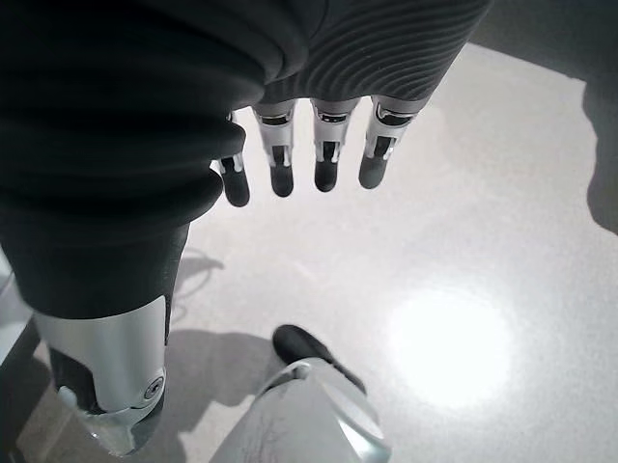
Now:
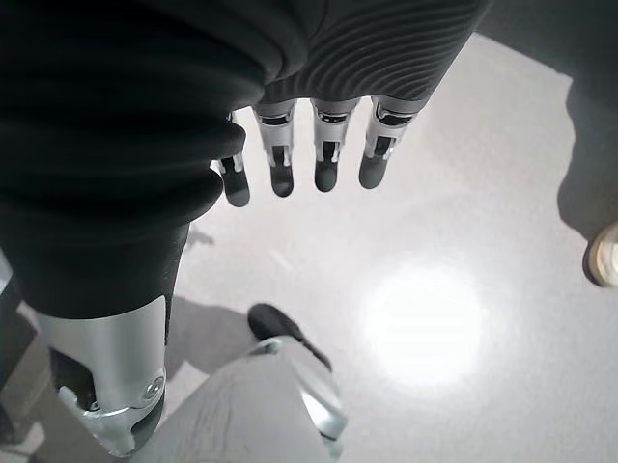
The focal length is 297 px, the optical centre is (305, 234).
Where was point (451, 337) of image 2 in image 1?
[491, 351]
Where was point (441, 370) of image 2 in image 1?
[485, 389]
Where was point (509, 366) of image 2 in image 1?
[558, 380]
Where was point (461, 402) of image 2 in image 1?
[509, 423]
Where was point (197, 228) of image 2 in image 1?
[220, 249]
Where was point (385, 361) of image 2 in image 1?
[423, 380]
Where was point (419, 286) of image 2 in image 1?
[451, 298]
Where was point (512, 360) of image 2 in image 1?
[560, 373]
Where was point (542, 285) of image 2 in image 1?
[582, 291]
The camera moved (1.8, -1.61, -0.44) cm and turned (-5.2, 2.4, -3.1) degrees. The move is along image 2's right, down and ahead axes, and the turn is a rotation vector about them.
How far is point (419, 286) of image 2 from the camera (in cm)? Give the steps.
Match in image 1: (451, 298)
Lens distortion: small
Without the rotation = (451, 298) rotated by (5.2, -2.4, 3.1) degrees = (431, 276)
Disparity in x = 431 - 419 = 12 px
Pixels from centre = 431 - 305 = 126 px
Depth = (focal length × move right - pixels from centre × move ahead) / disparity = (297 × 1.8 - 126 × (-0.44)) / 12 = (534.6 - (-55.44)) / 12 = 590.04 / 12 = 49.2 cm
